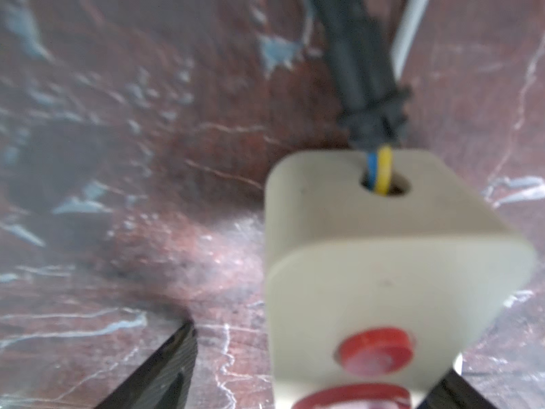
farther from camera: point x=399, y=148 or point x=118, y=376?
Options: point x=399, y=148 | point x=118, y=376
point x=118, y=376
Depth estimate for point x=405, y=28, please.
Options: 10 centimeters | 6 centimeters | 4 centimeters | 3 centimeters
4 centimeters
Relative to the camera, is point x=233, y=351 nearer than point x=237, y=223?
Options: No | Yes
No
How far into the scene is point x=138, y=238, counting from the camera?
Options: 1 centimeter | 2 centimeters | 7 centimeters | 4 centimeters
7 centimeters
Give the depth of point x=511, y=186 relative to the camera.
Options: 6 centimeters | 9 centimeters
6 centimeters
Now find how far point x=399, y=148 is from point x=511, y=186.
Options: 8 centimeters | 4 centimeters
4 centimeters
